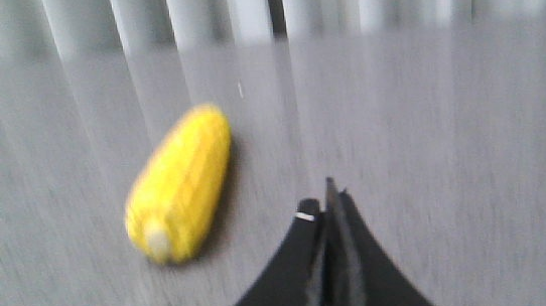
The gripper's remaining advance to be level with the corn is 18 cm.
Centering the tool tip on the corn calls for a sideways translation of 9 cm left.
